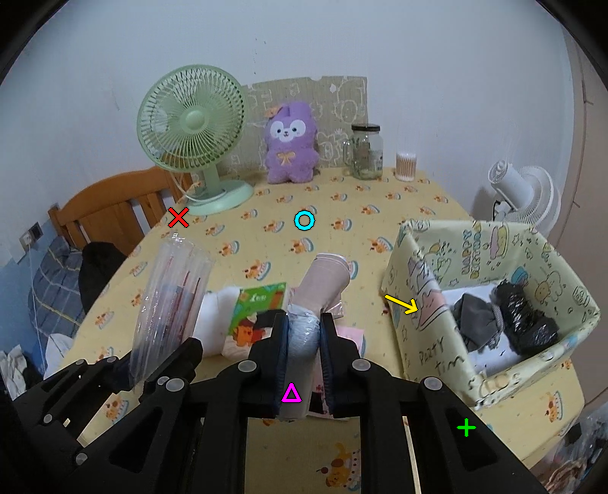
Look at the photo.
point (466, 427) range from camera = 4.3 centimeters.
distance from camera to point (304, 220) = 40.9 centimeters.
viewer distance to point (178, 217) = 48.9 centimeters.
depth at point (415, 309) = 15.1 centimeters.
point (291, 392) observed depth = 9.3 centimeters.
